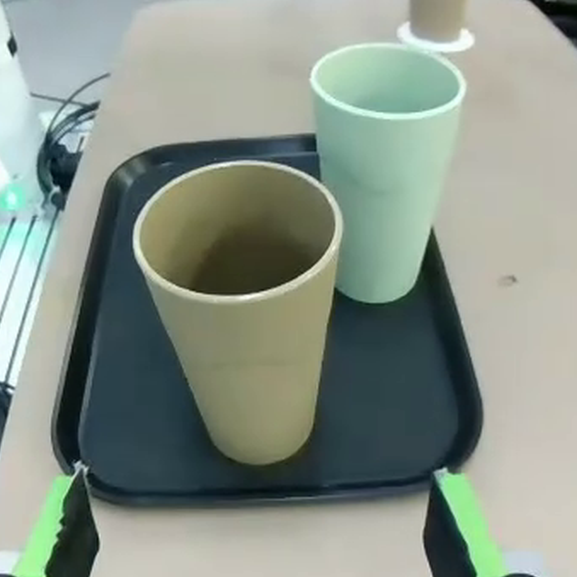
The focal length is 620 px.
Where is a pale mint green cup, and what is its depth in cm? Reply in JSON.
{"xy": [388, 99], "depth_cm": 36.5}
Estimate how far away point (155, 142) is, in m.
0.579
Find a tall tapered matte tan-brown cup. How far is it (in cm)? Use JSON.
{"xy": [237, 240], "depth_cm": 30.5}
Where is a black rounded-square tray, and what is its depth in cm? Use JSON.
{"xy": [400, 402], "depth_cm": 36.8}
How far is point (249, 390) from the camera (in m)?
0.280
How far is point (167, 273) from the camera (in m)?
0.287
